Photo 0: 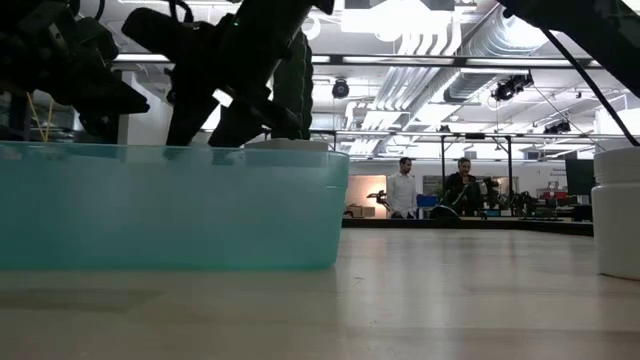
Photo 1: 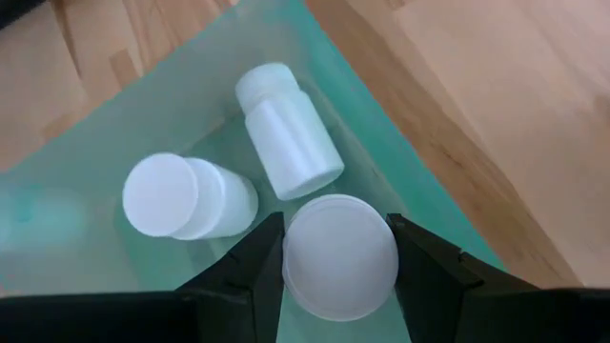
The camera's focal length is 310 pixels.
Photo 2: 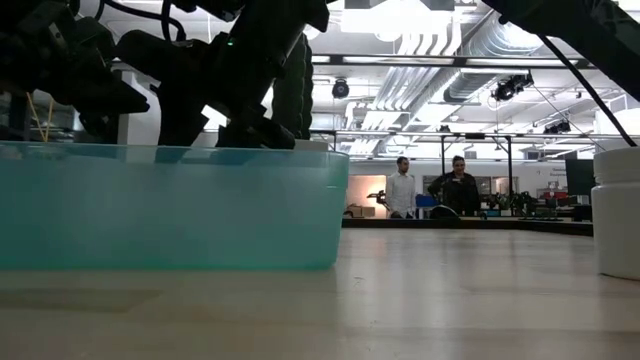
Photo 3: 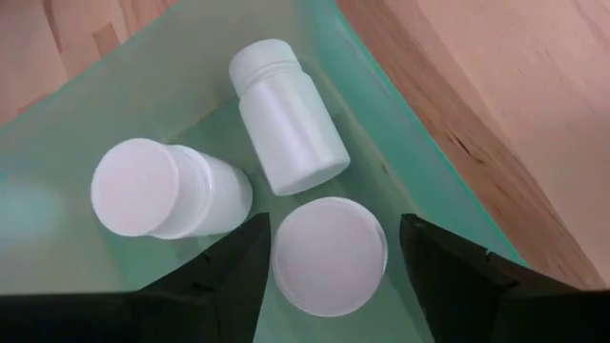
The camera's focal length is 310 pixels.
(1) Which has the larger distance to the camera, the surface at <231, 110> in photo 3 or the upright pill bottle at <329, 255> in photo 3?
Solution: the surface at <231, 110> in photo 3
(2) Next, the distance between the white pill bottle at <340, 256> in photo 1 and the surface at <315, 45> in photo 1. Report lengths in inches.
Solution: 4.9 inches
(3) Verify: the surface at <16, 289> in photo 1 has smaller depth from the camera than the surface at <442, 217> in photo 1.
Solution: nope
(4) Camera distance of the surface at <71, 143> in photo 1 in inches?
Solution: 6.5 inches
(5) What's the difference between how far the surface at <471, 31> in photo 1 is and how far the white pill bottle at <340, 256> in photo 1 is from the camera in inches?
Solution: 4.0 inches
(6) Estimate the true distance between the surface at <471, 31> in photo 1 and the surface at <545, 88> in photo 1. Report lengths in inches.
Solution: 2.2 inches
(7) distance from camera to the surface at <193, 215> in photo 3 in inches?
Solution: 4.7 inches
